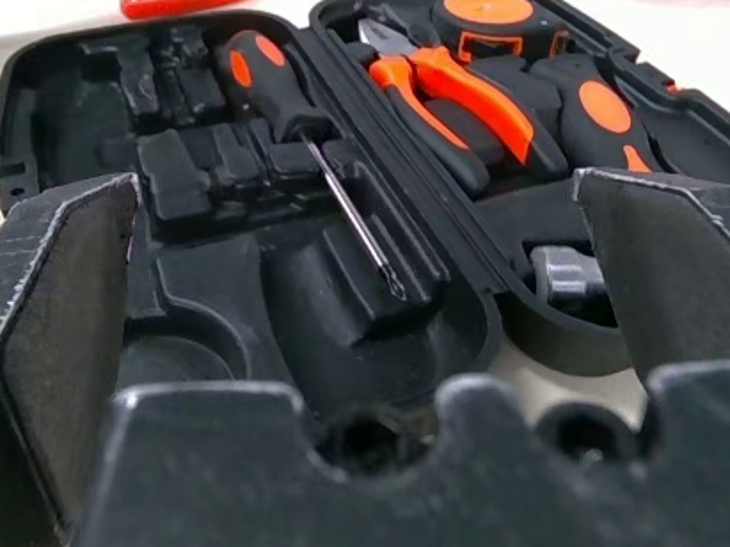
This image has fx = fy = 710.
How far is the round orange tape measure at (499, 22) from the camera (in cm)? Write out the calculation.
Actual size ≈ 6.5 cm
Edges: (436, 24), (560, 21)
Size in pixels = √((560 − 436)² + (24 − 21)²) = 124 px
Depth = focal length × actual size / size in pixels = 710 × 6.5 / 124 = 37.2 cm
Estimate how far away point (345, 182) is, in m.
0.27
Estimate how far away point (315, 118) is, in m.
0.30
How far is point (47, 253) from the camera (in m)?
0.07
